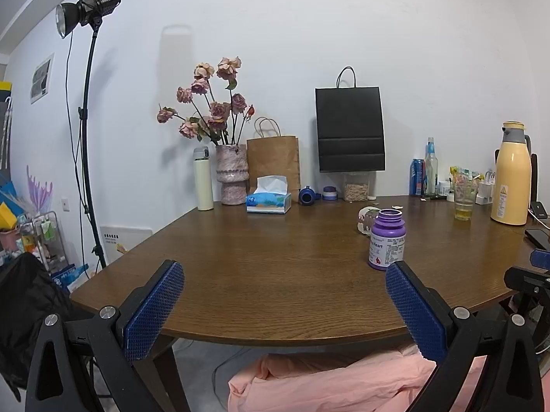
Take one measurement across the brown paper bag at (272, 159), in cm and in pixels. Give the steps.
Real size ≈ 20.5 cm
Endpoints: (248, 160), (299, 158)
Size in pixels = √((299 - 248)² + (160 - 158)²) = 51 px
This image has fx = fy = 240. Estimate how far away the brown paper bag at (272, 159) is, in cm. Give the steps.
Distance = focal length · real size / size in pixels = 240 · 20.5 / 51 = 96.5 cm
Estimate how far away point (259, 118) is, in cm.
96.9
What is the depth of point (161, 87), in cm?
96.1
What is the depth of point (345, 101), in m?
0.828
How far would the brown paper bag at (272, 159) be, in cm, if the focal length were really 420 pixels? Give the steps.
Distance = focal length · real size / size in pixels = 420 · 20.5 / 51 = 168.8 cm
